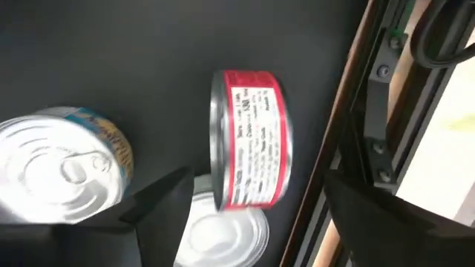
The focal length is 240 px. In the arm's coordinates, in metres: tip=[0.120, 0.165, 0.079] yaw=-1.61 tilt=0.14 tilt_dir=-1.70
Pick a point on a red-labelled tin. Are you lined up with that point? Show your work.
Red-labelled tin: pixel (249, 141)
Spot straight below the gripper: (260, 173)
Offset right in the picture: about -0.006 m
Offset up in the picture: about 0.016 m
Picture right, in the arm's axes = (cos(yaw), sin(yaw)) = (cos(-1.61), sin(-1.61)) = (-0.039, -0.999)
Picture up, in the arm's axes = (-sin(yaw), cos(yaw)) = (0.999, -0.039)
Move = offset right * picture right + offset up * picture up = -0.006 * (-0.039, -0.999) + 0.016 * (0.999, -0.039) = (0.016, 0.005) m
Goal = tip + move = (0.120, 0.165) + (0.016, 0.005) = (0.136, 0.170) m
Distance to move = sqrt(0.016^2 + 0.005^2) = 0.017 m
Lined up (within 0.02 m)? 0.017 < 0.02, so yes
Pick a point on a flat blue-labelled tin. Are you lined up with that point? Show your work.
Flat blue-labelled tin: pixel (64, 167)
Spot straight below the gripper: (260, 173)
Offset right in the picture: about -0.116 m
Offset up in the picture: about -0.020 m (measured in the arm's xy plane; from this camera angle, the point appears above the landing spot)
Picture right, in the arm's axes = (cos(yaw), sin(yaw)) = (cos(-1.61), sin(-1.61)) = (-0.039, -0.999)
Picture up, in the arm's axes = (-sin(yaw), cos(yaw)) = (0.999, -0.039)
Move = offset right * picture right + offset up * picture up = -0.116 * (-0.039, -0.999) + (-0.020) * (0.999, -0.039) = (-0.015, 0.117) m
Goal = tip + move = (0.120, 0.165) + (-0.015, 0.117) = (0.105, 0.282) m
Distance to move = sqrt((-0.015)^2 + 0.117^2) = 0.118 m
Lined up (within 0.02 m)? 0.118 >= 0.02, so no
